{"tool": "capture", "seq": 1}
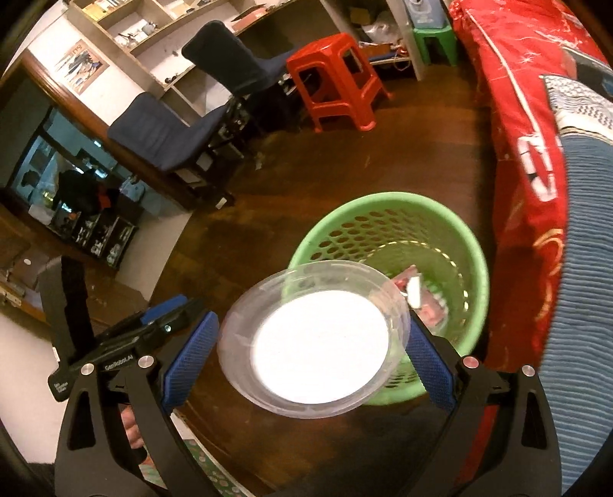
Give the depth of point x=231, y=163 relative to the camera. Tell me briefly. Estimated at 1557 mm.
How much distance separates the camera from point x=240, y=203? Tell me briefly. It's roughly 1260 mm from the lens.
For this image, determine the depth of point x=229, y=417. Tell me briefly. 701 mm or so.
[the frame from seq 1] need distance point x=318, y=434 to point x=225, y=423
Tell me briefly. Straight line: 406 mm.
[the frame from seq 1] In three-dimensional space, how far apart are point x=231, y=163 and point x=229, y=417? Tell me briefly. It comes to 1548 mm.
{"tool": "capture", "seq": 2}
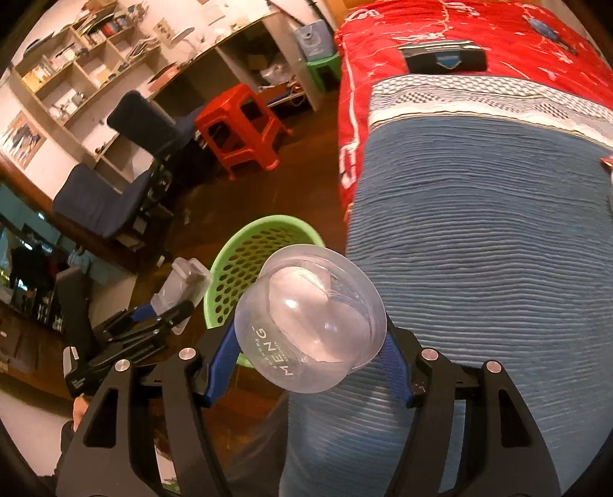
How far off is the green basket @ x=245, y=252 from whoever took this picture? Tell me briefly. It's 494 mm away.
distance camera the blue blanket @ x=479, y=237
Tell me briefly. Its depth is about 152 mm.
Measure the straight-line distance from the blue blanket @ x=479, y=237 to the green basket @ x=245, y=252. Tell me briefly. It comes to 436 mm.
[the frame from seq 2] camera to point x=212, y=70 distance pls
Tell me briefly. It's 1483 mm away.
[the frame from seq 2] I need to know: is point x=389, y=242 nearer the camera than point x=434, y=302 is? No
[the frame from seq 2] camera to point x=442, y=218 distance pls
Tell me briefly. 177 mm, roughly.
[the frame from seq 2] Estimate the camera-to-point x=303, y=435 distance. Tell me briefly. The depth is 136 mm.
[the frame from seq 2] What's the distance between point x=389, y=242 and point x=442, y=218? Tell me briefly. Just about 54 mm.
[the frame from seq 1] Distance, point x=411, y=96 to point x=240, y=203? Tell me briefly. It's about 1131 mm.
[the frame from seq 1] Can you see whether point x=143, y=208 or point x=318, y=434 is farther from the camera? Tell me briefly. I think point x=143, y=208.
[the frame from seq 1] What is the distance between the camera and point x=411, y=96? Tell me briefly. I'd estimate 995 mm.
